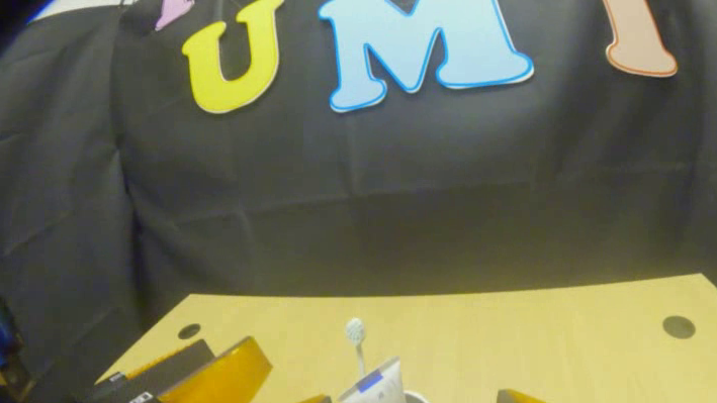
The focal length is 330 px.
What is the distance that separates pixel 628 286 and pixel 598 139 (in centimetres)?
27.6

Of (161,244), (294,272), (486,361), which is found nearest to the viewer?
(486,361)

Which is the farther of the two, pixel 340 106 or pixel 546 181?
pixel 340 106

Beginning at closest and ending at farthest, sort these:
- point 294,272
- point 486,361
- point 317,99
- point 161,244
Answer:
point 486,361, point 317,99, point 294,272, point 161,244

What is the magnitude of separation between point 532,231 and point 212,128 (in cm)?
71.6

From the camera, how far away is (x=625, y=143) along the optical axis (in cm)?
38.6

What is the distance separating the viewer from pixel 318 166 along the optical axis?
2.019 ft

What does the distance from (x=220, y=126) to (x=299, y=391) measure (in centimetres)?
63.3

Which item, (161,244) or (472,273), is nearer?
(472,273)

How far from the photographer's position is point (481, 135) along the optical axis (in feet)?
1.572

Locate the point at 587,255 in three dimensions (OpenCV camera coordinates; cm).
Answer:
(38.5, 8.9, 44.7)

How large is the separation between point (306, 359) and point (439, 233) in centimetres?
31.6

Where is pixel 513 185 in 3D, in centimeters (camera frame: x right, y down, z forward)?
(24.2, -3.7, 47.5)

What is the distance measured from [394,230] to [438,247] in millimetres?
85

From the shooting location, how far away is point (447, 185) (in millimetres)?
519

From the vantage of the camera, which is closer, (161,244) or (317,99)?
(317,99)

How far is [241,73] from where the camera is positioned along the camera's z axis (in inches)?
25.98

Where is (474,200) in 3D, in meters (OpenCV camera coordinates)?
(0.187, -0.006, 0.505)

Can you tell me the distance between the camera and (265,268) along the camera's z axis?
0.722m

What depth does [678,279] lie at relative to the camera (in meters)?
0.333

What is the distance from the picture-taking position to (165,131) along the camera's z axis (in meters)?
0.759

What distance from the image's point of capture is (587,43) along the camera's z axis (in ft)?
1.209

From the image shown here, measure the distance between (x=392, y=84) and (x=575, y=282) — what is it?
1.668 ft
